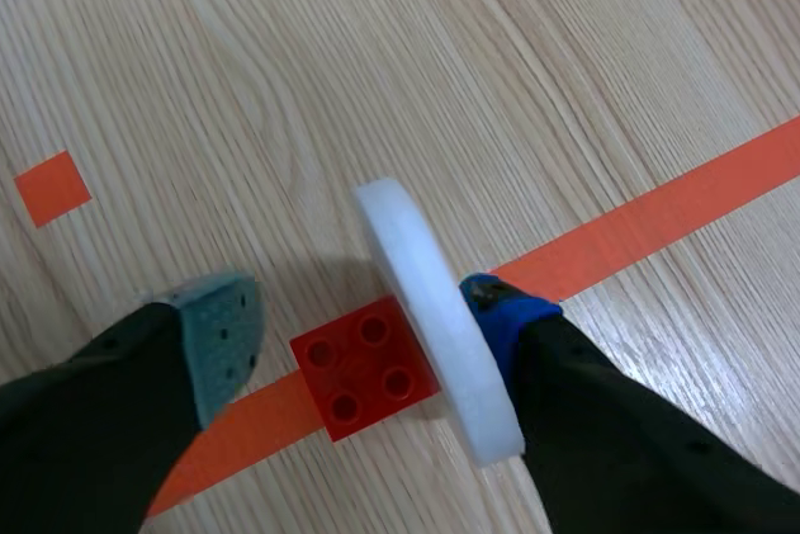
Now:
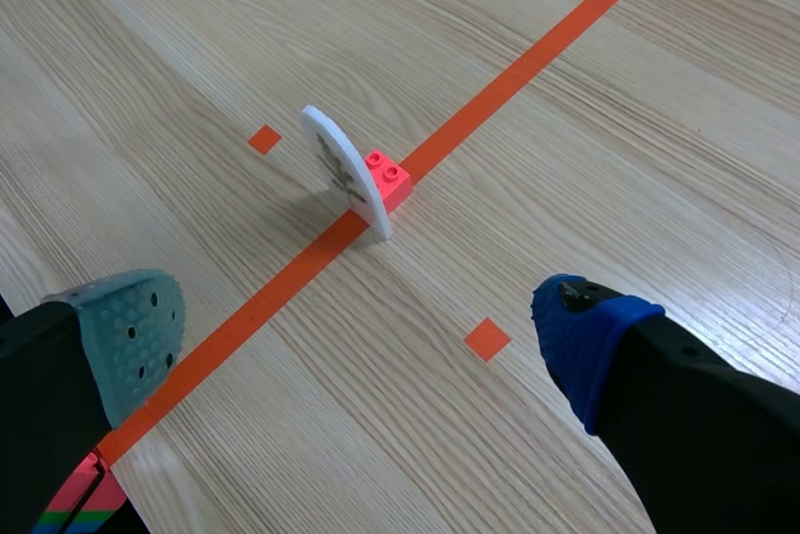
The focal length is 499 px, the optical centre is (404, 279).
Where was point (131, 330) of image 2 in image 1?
on the gripper
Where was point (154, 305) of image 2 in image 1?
on the gripper
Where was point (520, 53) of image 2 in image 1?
[623, 199]
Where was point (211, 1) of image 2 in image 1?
out of view
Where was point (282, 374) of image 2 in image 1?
out of view
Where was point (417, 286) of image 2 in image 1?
out of view
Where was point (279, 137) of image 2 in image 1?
[82, 195]
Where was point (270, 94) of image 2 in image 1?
[102, 77]
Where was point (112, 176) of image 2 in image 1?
out of view
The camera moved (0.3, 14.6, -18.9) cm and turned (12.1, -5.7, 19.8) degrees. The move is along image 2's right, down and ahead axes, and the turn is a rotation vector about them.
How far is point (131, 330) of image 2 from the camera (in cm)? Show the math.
Same point in image 1: it moves with the camera, so can't triangulate
Depth by eye ≈ 10.2 cm
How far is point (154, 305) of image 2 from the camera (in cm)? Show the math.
Same point in image 1: it moves with the camera, so can't triangulate
Depth by eye ≈ 10.8 cm
